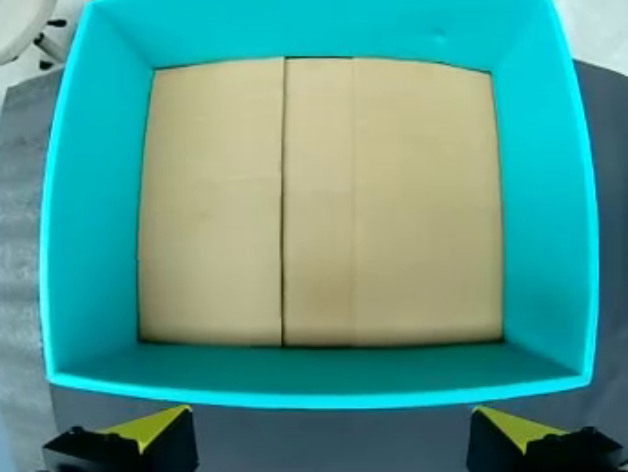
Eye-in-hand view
The distance from the camera to the shoebox at (547,187) is 10 inches.
The image puts the surface at (318,39) at a depth of 13 inches.
Taking depth into account, the surface at (276,380) and the shoebox at (547,187) are 10 inches apart.
Seen from the camera, the surface at (117,198) lies at a depth of 12 inches.
The depth of the surface at (318,280) is 13 inches.
The depth of the surface at (118,95) is 12 inches.
In this image, the depth of the surface at (115,20) is roughly 10 inches.
